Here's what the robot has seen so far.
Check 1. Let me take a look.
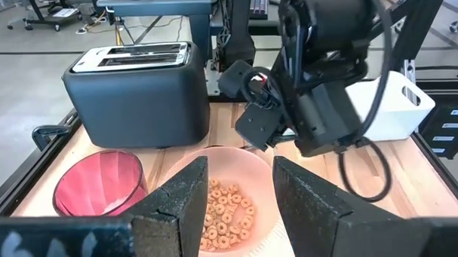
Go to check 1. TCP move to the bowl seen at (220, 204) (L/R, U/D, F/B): Left 0.8 centimeters, then down 19.8 centimeters, then forward 22.4 centimeters.
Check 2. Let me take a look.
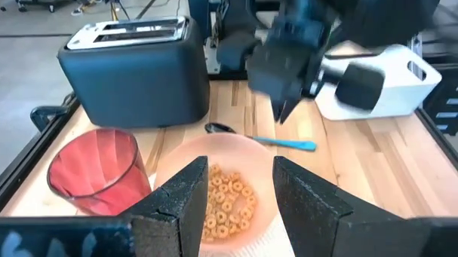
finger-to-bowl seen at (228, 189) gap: 28.2 centimeters.
